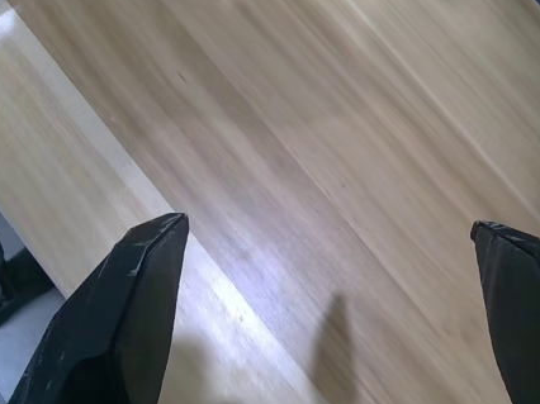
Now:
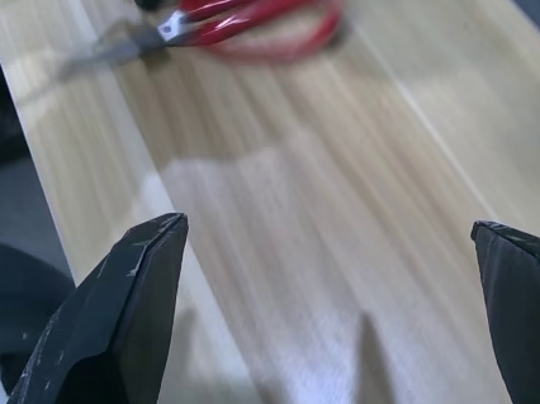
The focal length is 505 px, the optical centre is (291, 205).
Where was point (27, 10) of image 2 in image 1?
out of view
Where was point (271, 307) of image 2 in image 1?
[110, 60]
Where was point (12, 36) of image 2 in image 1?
out of view
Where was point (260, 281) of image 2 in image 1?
[94, 39]
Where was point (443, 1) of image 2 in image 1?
out of view
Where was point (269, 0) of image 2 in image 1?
out of view
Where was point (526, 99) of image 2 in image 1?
out of view
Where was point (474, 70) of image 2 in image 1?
out of view
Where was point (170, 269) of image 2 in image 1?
on the gripper
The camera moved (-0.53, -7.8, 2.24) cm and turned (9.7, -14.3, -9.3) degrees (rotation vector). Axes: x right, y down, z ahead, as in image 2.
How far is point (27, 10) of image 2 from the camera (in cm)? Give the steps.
In image 1: out of view, so can't triangulate
Estimated depth ≈ 29.4 cm
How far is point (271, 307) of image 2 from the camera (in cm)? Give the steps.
In image 1: (110, 60)
Lens distortion: small
Without the rotation = (110, 60) rotated by (-9.7, 14.3, 9.3) degrees = (263, 139)
Disparity in y = 139 - 307 = -168 px
Pixels from centre = 139 - 205 = -66 px
Depth = (focal length × move down - pixels from centre × move ahead) / disparity = (505 × (-7.8) - (-66) × 2.24) / (-168) = (-3939 - (-147.84)) / (-168) = -3791.16 / (-168) = 22.6 cm
